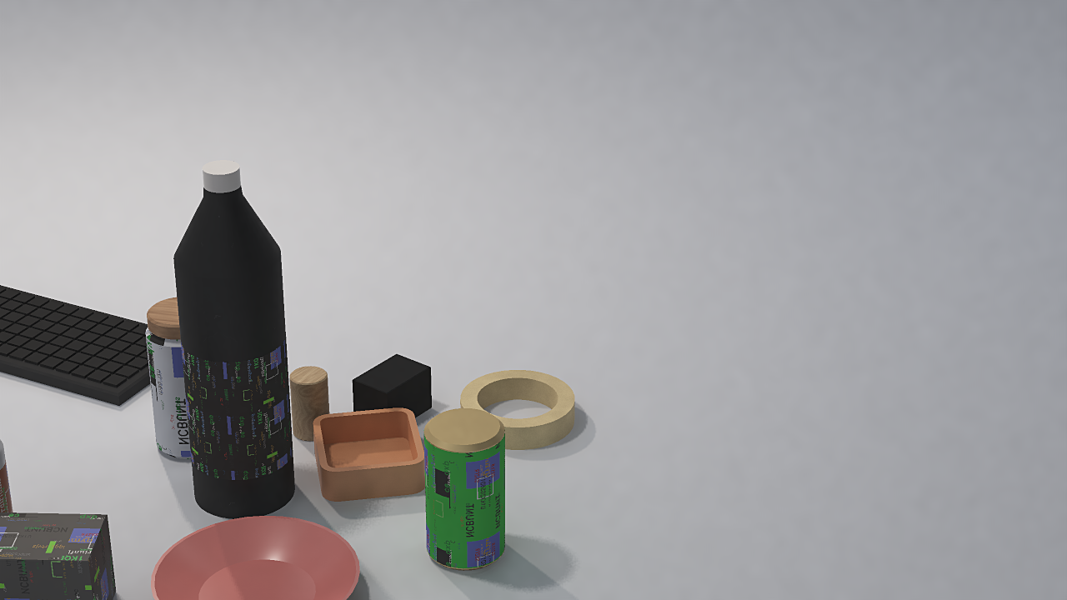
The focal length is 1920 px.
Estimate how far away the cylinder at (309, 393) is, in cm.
179.0
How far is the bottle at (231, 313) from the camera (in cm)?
169.9
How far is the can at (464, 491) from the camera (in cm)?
158.8
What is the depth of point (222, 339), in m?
1.580
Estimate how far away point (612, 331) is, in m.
1.970
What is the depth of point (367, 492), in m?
1.687
